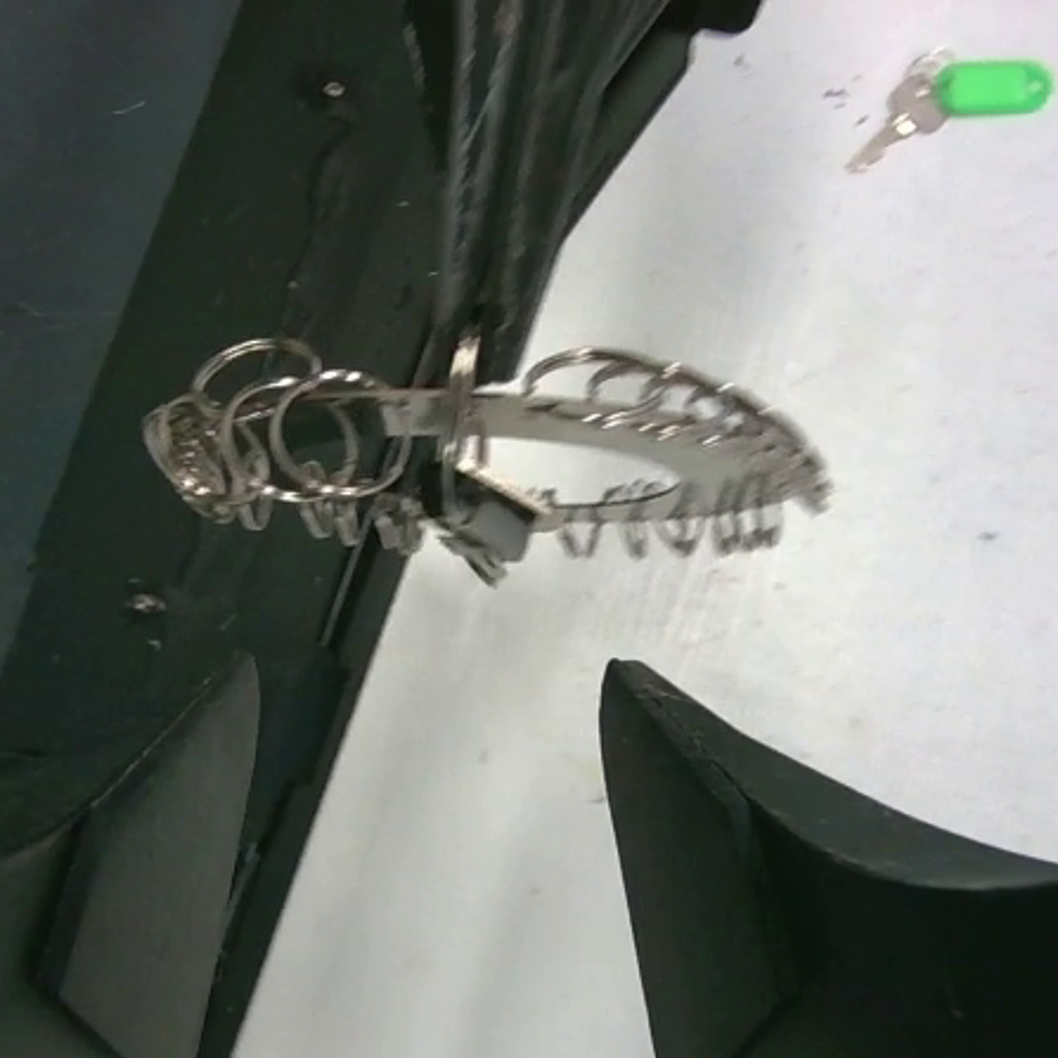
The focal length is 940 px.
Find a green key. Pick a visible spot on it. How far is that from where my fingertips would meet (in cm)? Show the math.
Where the fingertips would meet: pixel (426, 682), depth ≈ 14.9 cm
Green key: pixel (988, 84), depth ≈ 38.9 cm
Forward = object depth − fingertip depth = 38.9 − 14.9 = 24.0 cm
Right of the fingertips ≈ 23.2 cm
Down from the fingertips ≈ -22.2 cm
Distance = √(forward² + right² + down²) = √(24.0² + 23.2² + (-22.2)²) = 40.1 cm
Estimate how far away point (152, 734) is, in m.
0.11
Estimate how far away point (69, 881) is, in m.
0.07
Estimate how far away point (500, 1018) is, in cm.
37.3
